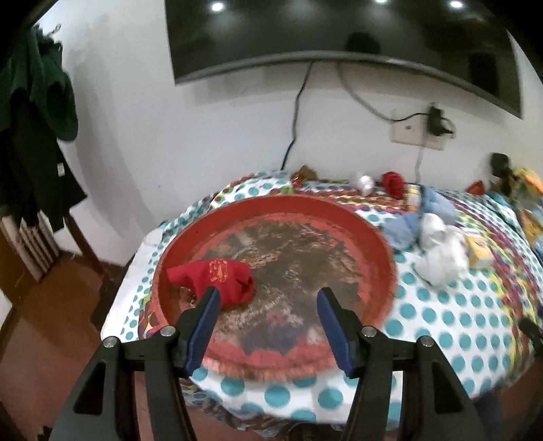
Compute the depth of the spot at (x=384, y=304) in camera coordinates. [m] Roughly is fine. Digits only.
0.19
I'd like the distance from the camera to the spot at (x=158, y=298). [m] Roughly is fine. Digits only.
0.22
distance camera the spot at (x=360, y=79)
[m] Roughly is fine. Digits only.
0.35
